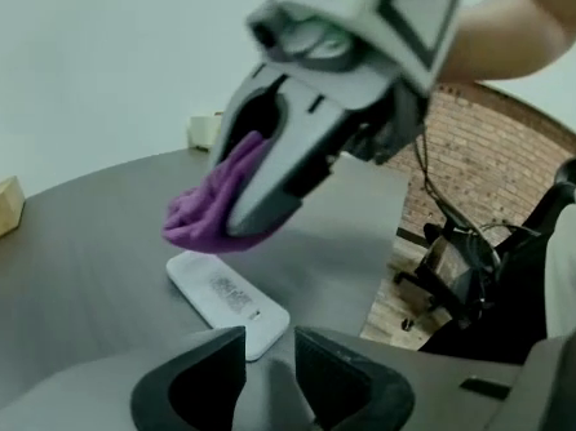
gripper opening for the remote: 2.0 in.
camera depth of the remote: 6.5 in.
estimated depth of the purple cloth: 4.7 in.
3D dist the remote near [220, 296] to the purple cloth near [198, 213]: 3.2 in.
